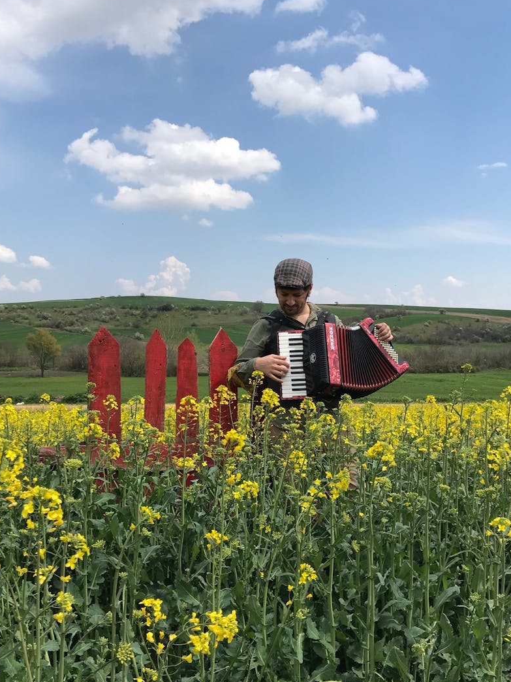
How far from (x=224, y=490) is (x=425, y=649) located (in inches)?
45.4

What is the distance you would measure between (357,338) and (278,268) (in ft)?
3.77

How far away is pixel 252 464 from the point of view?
3.95 metres

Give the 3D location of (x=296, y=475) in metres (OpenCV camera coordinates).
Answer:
(0.26, 0.85, 3.35)

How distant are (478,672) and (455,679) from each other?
0.43 ft

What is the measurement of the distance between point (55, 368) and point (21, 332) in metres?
21.2

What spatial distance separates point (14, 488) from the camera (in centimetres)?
173

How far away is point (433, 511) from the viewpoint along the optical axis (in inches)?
143

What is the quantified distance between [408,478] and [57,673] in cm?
282

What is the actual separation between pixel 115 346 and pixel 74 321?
77613mm

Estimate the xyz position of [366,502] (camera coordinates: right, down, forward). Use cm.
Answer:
(64, 93, 305)

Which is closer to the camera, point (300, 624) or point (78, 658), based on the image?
point (300, 624)

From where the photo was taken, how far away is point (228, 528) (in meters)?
3.42

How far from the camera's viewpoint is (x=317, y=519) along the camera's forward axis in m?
3.57

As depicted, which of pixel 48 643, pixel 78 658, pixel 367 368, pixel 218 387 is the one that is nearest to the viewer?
pixel 48 643

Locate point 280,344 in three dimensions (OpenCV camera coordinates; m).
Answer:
(0.27, 0.04, 5.61)

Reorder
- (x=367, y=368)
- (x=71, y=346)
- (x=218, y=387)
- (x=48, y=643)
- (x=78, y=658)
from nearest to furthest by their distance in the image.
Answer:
1. (x=48, y=643)
2. (x=78, y=658)
3. (x=218, y=387)
4. (x=367, y=368)
5. (x=71, y=346)

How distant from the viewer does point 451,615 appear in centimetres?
342

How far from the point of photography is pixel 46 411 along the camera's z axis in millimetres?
6840

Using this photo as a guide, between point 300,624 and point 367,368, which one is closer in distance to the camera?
point 300,624

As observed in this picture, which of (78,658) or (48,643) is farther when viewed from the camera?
(78,658)

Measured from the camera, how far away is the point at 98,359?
5042mm

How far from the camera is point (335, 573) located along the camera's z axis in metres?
3.39
